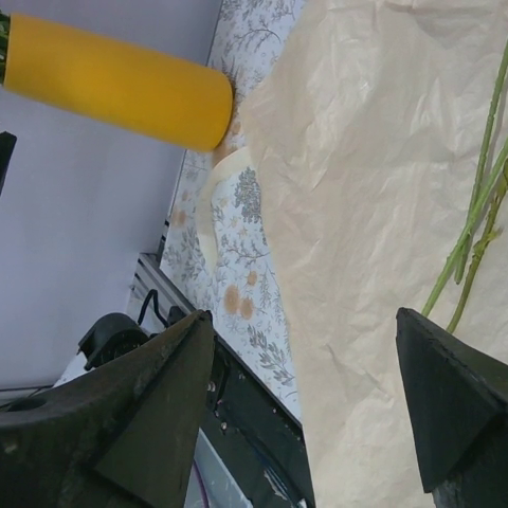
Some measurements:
1. How much jaw opening does the yellow vase located at (92, 74) require?
[1] 7.7 inches
[2] 4.0 inches
2
